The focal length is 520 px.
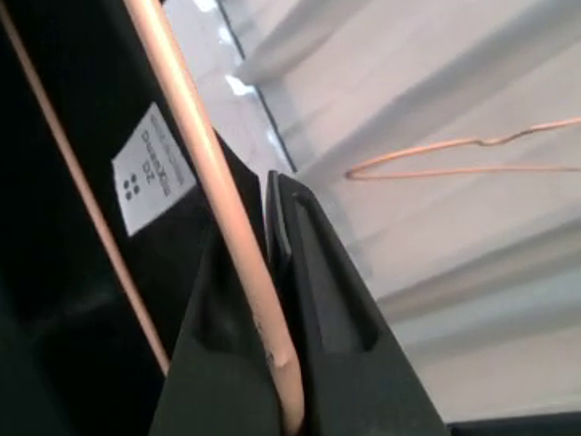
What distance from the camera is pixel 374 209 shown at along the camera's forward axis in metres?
1.54

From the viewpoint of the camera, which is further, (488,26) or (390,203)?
(390,203)

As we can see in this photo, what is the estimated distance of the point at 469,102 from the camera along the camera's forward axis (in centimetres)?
127.3

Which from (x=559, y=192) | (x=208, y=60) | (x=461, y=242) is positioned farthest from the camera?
(x=208, y=60)

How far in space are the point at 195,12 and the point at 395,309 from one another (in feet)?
3.73

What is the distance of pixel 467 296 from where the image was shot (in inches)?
53.48

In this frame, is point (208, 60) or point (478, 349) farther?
point (208, 60)

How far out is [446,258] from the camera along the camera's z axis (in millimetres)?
1398

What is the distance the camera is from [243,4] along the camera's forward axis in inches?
68.49

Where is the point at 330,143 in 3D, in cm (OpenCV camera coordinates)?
(11.5, -22.3, 159.6)

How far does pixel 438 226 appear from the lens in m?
1.41

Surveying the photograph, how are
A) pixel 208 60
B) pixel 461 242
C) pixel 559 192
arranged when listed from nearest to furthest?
pixel 559 192, pixel 461 242, pixel 208 60

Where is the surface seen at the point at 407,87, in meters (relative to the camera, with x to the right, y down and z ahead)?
(0.291, -0.330, 1.363)

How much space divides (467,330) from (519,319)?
12.4cm

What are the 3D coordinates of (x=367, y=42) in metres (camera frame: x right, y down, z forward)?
(0.206, -0.479, 1.451)

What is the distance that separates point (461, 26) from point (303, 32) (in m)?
0.47

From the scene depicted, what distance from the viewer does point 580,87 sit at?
1112 mm

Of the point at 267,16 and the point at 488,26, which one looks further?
the point at 267,16

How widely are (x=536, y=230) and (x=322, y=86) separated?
711 millimetres

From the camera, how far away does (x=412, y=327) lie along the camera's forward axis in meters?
1.43

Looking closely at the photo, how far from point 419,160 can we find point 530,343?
1.652 ft

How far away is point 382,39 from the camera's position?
141.6 cm

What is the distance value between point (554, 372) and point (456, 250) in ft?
1.12
